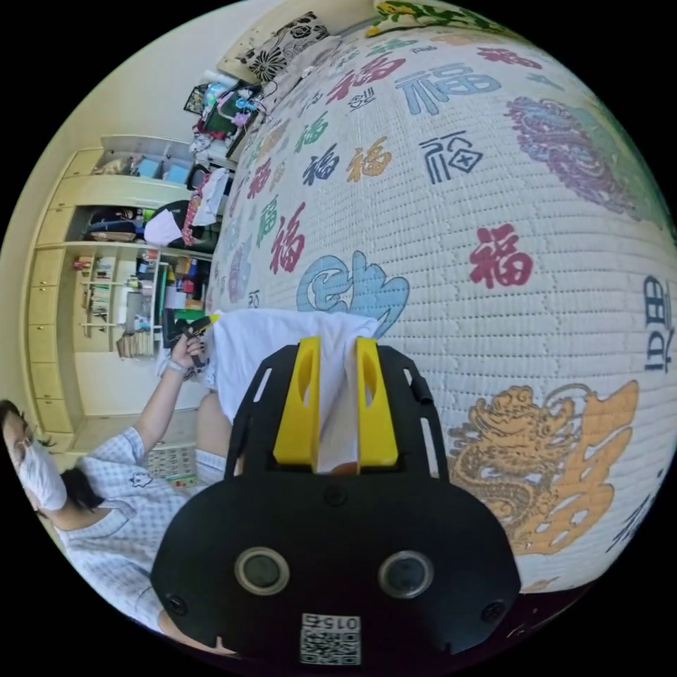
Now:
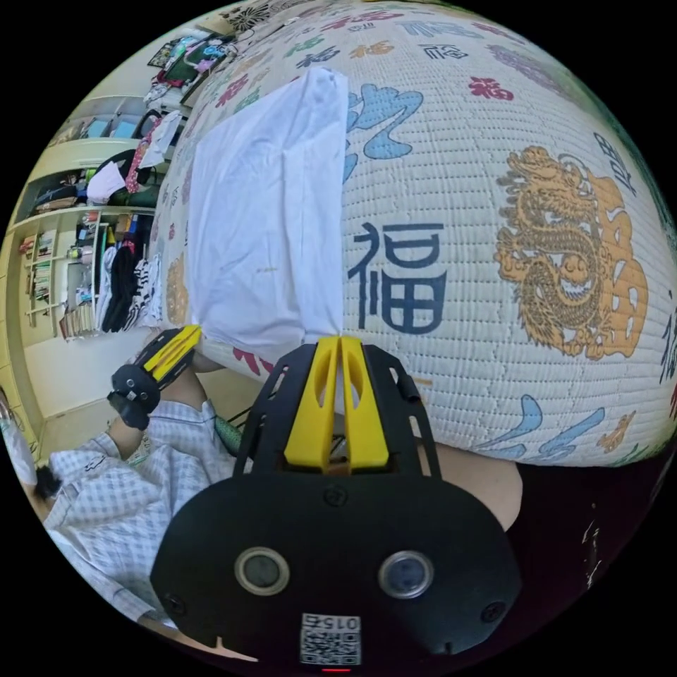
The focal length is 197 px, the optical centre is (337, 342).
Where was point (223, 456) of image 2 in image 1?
hidden
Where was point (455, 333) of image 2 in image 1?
hidden
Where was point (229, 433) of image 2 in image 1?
hidden
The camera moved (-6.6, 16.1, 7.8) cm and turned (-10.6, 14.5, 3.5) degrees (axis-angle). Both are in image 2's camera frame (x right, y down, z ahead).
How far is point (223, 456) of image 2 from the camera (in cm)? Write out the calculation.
In image 1: hidden, so can't triangulate
Depth by eye ≈ 36.1 cm
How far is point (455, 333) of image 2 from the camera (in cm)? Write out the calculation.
In image 1: hidden, so can't triangulate
Depth by eye ≈ 13.2 cm
